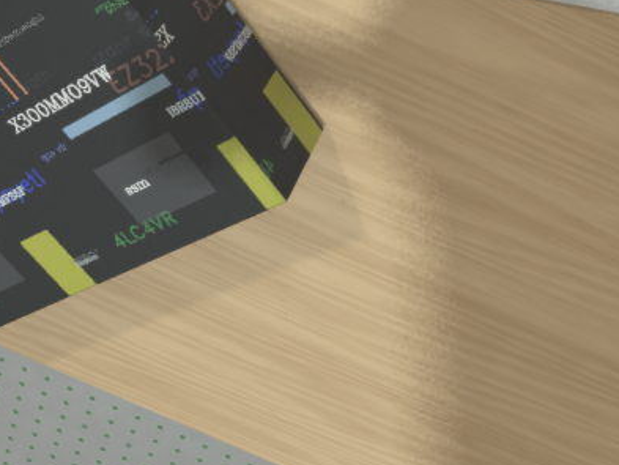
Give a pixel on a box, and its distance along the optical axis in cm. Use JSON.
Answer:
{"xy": [29, 78], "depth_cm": 24.8}

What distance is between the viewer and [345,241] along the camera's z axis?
301mm

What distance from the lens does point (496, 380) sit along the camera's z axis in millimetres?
318

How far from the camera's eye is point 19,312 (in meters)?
0.303

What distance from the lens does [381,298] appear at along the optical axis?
310 mm

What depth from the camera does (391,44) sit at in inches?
10.09

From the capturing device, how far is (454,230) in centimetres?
28.7

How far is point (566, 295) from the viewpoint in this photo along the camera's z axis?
0.950 ft

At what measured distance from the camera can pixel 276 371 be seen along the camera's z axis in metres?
0.344
